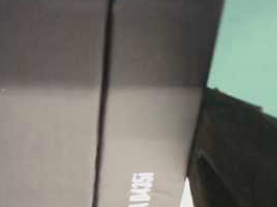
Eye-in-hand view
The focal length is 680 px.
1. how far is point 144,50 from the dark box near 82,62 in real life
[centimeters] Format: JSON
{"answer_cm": 1.2}
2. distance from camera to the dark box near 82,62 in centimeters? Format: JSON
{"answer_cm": 12.4}
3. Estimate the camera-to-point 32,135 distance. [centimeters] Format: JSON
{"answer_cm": 13.6}
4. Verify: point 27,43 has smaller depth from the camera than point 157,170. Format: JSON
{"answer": true}
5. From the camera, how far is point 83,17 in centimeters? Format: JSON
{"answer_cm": 11.6}
